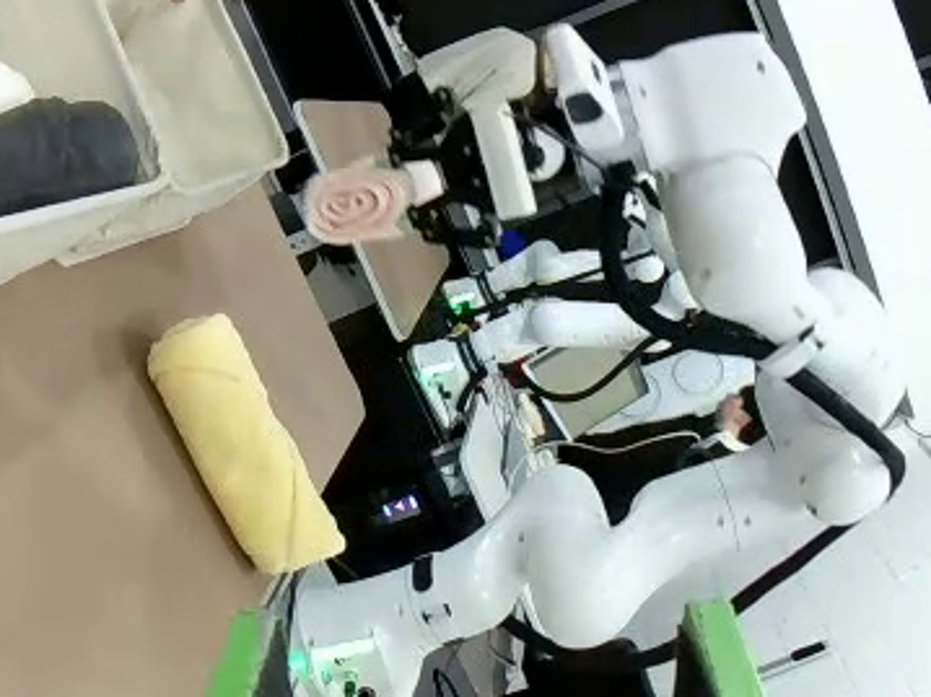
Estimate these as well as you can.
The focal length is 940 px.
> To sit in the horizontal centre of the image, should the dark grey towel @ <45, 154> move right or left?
right
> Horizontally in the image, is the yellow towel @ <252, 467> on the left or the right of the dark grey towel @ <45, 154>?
right
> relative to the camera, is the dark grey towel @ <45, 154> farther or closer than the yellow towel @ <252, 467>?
closer
